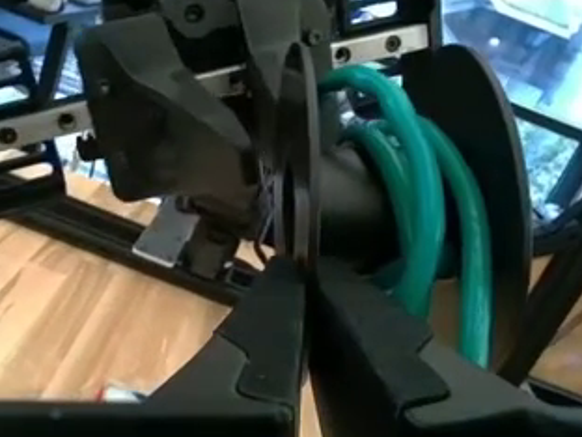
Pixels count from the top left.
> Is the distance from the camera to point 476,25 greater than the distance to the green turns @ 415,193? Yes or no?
Yes
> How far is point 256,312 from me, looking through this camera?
0.079m
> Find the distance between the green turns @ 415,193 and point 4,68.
0.146m
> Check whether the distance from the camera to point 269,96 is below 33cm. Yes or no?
Yes
